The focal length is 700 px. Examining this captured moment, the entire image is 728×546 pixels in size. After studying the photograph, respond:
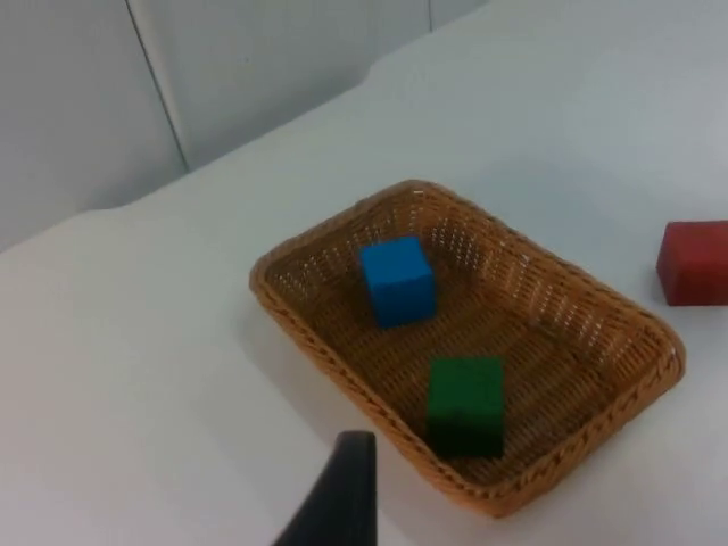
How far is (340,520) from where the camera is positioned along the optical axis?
0.084 meters

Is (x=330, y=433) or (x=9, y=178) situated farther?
(x=9, y=178)

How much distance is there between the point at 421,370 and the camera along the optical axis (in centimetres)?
54.0

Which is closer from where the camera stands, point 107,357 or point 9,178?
point 107,357

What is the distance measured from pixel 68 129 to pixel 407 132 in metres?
0.361

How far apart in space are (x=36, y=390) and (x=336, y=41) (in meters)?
0.543

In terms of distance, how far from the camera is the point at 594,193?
68.8 centimetres

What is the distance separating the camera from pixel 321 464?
49.8 cm

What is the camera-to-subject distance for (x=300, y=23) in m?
0.830

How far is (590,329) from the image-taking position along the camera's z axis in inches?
20.36

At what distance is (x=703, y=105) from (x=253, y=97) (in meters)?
0.512

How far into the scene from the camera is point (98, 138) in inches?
28.93

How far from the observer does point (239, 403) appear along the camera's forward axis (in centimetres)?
54.6

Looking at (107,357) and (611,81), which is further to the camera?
(611,81)

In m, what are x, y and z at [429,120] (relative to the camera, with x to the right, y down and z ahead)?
(0.071, -0.196, 0.823)

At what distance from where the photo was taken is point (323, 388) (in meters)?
0.548

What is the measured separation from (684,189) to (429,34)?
0.458 m

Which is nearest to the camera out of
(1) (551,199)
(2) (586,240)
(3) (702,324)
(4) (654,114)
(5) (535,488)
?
(5) (535,488)

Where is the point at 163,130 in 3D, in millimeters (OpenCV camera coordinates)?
(-228, -173, 778)

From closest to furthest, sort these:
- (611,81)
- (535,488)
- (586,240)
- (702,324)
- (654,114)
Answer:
(535,488) < (702,324) < (586,240) < (654,114) < (611,81)

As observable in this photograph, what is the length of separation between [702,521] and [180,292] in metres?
0.459

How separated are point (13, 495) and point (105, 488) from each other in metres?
0.069

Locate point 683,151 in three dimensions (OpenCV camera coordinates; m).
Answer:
(0.322, -0.138, 0.722)
